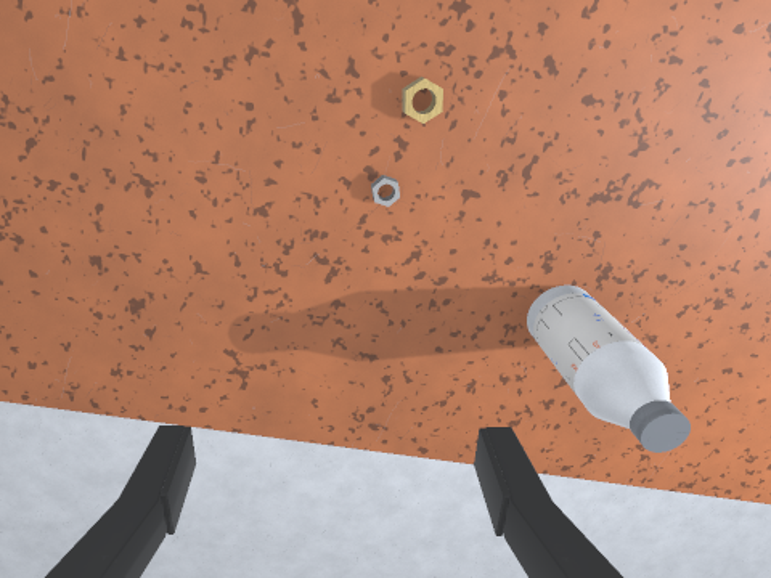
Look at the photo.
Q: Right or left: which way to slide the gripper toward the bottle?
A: Right
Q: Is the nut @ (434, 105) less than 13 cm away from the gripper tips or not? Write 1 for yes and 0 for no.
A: 0
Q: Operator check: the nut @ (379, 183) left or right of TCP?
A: Right
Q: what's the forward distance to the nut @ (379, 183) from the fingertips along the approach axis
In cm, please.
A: Roughly 28.7 cm
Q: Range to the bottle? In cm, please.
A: Roughly 36.0 cm
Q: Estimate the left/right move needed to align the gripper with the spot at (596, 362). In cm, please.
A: 17.6 cm to the right
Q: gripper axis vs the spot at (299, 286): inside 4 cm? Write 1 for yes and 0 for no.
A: 0
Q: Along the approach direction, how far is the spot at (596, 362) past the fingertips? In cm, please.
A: Roughly 20.5 cm
